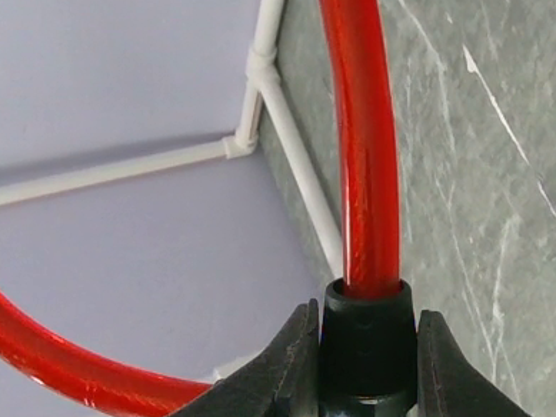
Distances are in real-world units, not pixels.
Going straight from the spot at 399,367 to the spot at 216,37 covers 0.697 m.
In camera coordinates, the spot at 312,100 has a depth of 0.723 m.
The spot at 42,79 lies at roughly 0.768 m from the camera.
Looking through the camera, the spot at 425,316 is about 0.132 m away.
